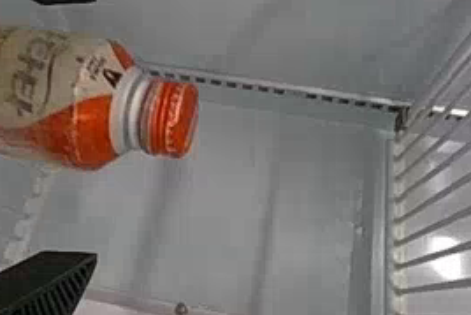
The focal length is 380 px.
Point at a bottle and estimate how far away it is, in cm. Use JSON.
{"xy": [46, 95], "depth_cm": 15.8}
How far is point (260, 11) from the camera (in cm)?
25.2
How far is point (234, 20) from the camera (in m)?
0.265
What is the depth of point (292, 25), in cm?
25.9
